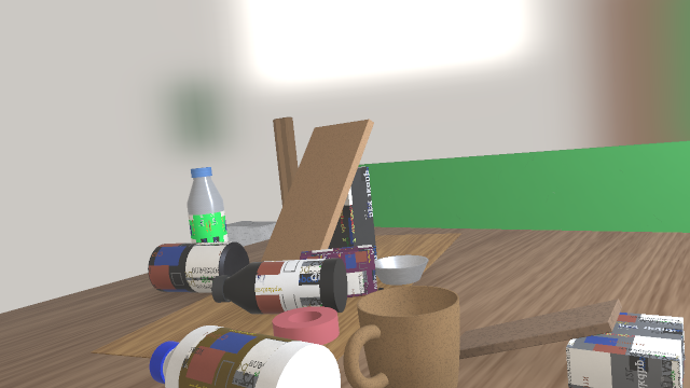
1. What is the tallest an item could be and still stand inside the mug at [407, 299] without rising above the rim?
5.4 cm
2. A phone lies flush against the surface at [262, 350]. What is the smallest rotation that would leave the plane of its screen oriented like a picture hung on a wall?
72 deg
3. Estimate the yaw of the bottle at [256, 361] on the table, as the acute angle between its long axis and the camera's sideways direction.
36 deg
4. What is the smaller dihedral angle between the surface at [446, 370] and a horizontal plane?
83 deg
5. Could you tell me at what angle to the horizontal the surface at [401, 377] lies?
83 deg
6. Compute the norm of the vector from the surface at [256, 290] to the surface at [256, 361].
25.3 cm
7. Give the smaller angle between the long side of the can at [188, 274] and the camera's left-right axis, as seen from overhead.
23 deg
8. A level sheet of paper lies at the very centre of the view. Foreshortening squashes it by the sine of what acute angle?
5 deg
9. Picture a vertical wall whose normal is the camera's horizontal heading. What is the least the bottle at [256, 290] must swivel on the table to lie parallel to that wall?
14 deg
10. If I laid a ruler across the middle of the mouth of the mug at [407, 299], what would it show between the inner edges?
7.1 cm
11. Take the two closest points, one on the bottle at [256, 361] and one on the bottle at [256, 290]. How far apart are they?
15.8 cm
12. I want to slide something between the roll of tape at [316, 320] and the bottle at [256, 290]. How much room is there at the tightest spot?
1.3 cm
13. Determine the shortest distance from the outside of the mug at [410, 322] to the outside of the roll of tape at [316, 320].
8.1 cm
